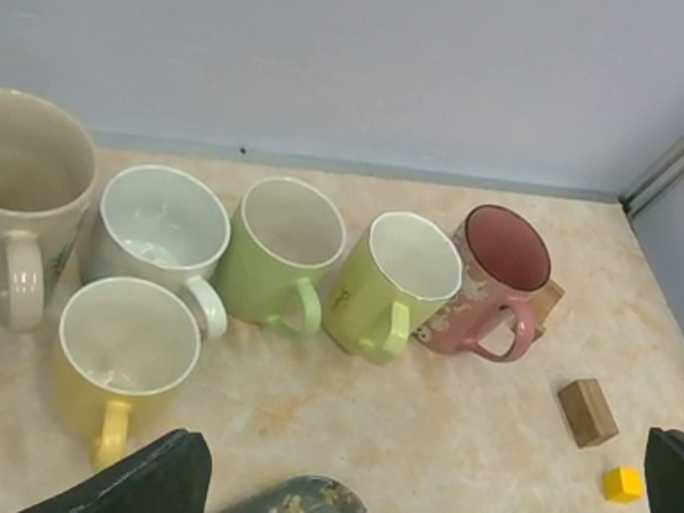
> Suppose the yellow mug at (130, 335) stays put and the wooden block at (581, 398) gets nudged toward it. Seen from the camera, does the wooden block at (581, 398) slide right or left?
left
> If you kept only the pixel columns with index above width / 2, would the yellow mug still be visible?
no
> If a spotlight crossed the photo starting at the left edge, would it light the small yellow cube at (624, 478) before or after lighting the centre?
after
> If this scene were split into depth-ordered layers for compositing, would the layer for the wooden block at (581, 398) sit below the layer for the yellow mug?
yes
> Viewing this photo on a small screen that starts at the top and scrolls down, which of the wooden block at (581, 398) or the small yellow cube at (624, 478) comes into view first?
the wooden block
